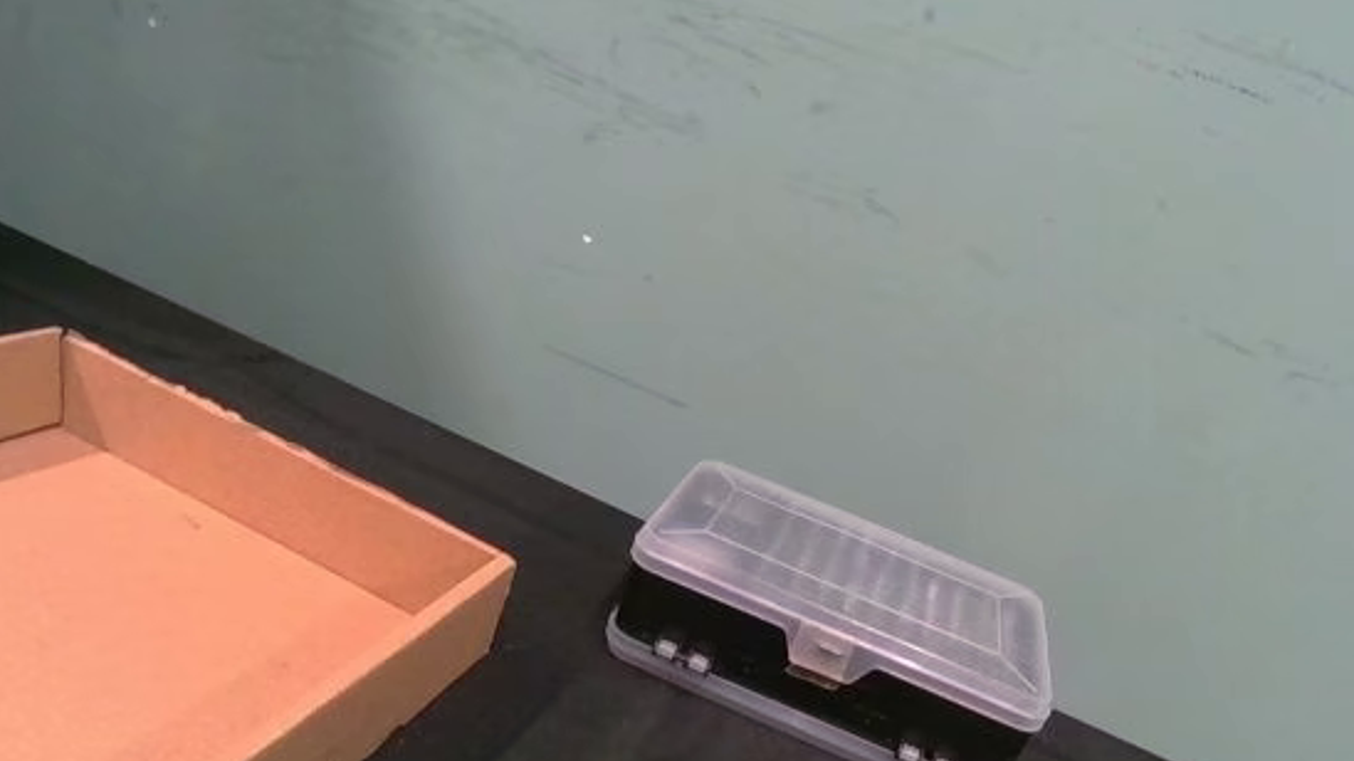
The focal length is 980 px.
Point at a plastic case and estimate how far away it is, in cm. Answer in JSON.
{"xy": [836, 626], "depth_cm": 33.8}
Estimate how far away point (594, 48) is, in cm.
65.8
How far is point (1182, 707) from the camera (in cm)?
67.9
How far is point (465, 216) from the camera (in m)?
0.736
